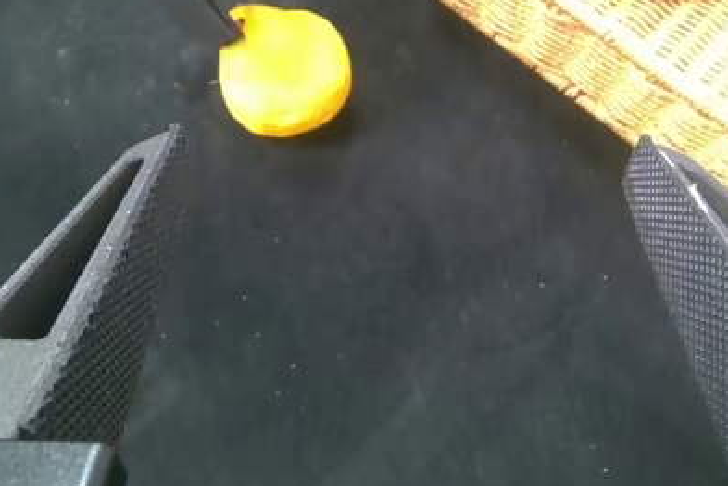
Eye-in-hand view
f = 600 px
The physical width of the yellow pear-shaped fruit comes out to seven centimetres.
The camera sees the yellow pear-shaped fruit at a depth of thirty-two centimetres.
